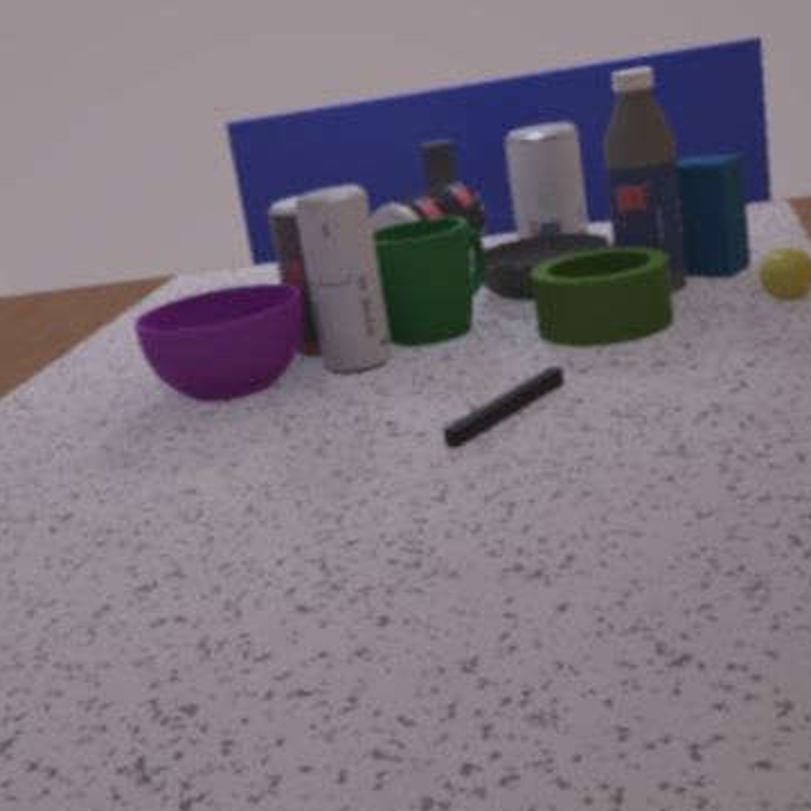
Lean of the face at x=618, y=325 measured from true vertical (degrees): 0
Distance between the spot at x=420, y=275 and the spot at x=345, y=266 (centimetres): 7.3
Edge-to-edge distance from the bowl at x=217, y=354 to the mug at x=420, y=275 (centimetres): 6.4
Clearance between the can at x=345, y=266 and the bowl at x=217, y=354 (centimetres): 0.8
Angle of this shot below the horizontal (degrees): 18
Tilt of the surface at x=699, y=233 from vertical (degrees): 0
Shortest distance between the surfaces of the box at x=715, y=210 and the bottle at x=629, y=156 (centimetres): 0.8
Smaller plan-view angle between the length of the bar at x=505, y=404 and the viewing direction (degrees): 42
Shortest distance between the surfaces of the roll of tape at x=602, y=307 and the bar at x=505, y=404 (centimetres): 7.9
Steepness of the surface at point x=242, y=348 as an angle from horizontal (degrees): 82
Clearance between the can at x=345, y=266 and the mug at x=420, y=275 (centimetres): 1.4
